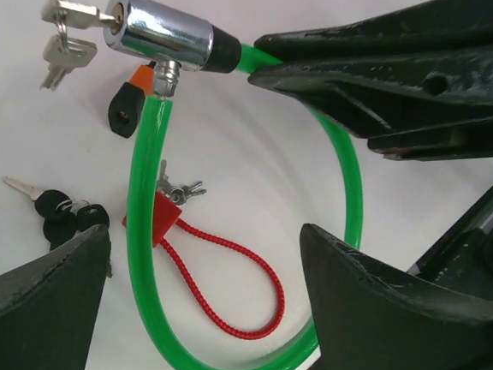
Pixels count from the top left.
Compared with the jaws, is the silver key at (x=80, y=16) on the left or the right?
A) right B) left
B)
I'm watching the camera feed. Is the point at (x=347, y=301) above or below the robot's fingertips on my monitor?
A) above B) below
B)
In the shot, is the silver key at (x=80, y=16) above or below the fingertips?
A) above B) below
A)
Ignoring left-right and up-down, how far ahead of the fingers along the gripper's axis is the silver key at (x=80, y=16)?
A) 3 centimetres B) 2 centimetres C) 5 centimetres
C)
